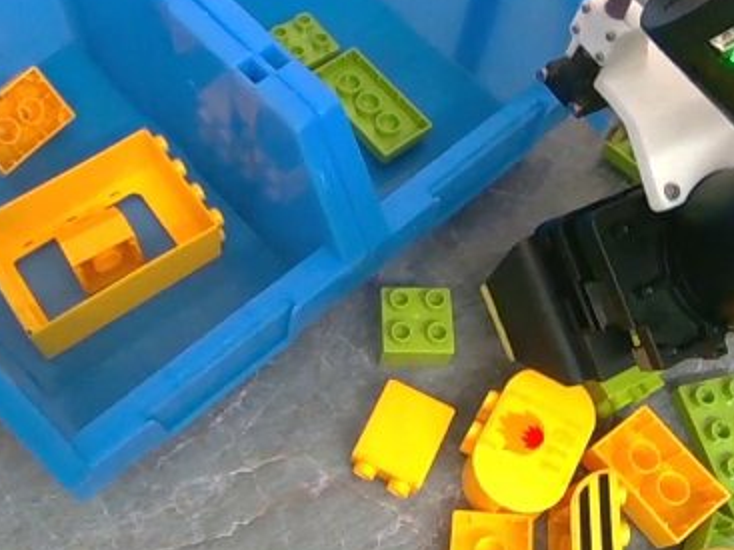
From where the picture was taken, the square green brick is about fourteen inches away.
